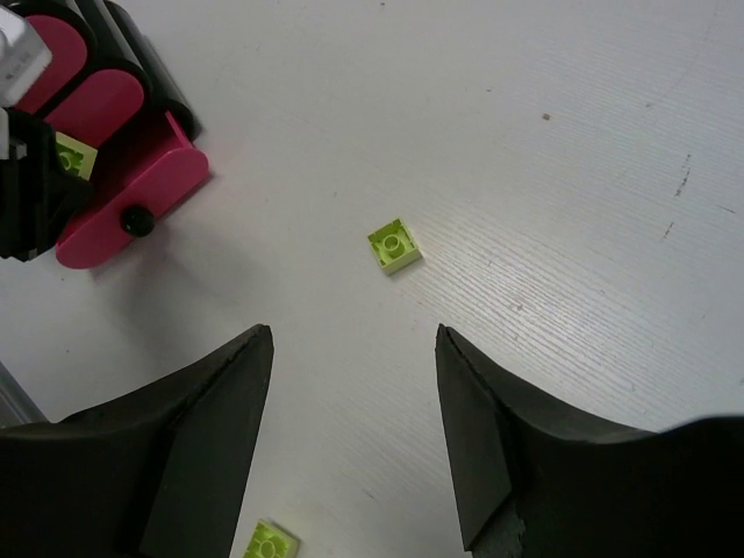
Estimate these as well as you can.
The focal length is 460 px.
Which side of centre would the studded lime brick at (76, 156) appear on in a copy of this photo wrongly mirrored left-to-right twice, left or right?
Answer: left
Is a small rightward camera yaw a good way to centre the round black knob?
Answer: no
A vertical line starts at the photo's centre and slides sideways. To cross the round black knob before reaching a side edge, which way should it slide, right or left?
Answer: left
